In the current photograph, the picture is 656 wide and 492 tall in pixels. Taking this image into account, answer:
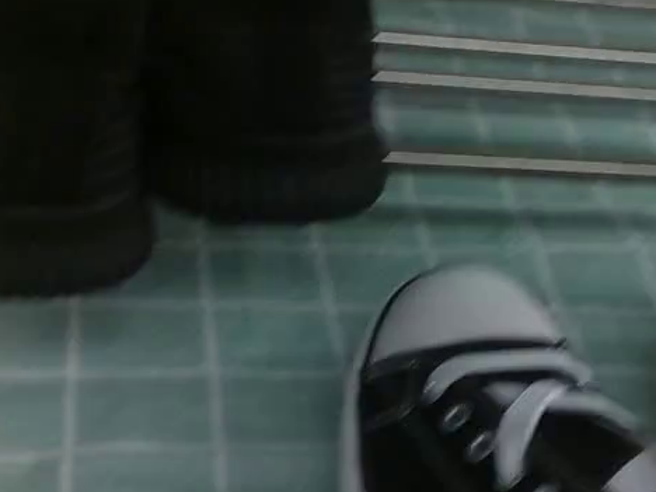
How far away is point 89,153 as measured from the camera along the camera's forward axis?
1.322 feet

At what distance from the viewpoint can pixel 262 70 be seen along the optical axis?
0.431m

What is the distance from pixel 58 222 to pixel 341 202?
0.322 ft

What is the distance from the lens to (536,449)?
0.377 metres

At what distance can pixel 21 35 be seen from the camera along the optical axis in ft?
1.253

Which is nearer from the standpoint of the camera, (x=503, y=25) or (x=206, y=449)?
(x=206, y=449)

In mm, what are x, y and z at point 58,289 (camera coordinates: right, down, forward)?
(-82, 13, 397)

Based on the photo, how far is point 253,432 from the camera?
460 mm

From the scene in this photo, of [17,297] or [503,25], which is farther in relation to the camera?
[503,25]

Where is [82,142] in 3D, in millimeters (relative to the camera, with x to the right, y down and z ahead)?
(-75, -32, 401)

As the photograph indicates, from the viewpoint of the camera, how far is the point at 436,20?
0.774 m

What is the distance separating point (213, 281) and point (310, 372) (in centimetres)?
6.8

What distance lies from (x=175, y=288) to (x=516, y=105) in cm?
25.8

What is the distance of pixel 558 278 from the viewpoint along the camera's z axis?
57.2 centimetres

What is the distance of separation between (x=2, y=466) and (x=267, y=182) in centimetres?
12.7

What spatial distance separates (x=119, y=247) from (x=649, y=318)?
257 millimetres

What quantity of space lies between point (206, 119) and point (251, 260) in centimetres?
12.4

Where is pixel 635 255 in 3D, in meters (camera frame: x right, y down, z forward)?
(0.148, 0.005, 0.597)

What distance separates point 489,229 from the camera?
1.961ft

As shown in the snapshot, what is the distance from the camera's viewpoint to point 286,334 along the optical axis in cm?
50.9
